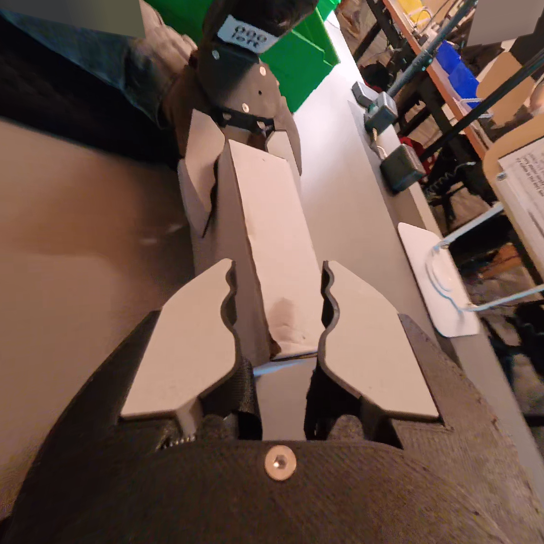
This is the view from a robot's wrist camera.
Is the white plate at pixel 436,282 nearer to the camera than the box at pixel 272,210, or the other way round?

The box

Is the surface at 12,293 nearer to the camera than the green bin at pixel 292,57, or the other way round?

The surface at 12,293

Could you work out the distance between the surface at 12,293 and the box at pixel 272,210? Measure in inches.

7.0 in

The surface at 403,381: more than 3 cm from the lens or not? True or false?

True

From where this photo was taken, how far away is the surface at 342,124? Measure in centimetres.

57.2 cm

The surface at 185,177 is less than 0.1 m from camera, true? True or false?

False

